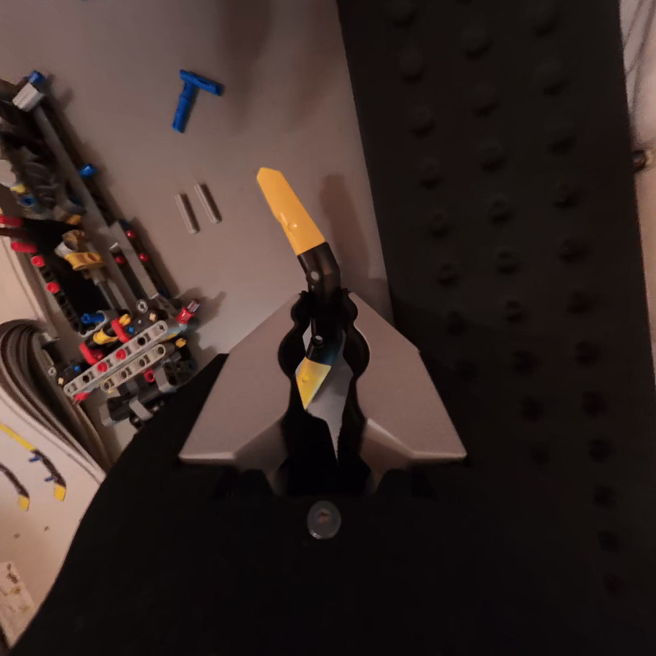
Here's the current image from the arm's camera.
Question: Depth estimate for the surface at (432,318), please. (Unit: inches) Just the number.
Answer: 5.0

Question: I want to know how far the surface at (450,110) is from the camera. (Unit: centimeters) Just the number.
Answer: 11.3

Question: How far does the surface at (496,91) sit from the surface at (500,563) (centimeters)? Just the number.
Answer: 15.2

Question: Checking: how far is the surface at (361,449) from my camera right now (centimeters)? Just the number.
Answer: 7.3

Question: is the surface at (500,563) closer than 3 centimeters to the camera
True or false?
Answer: False

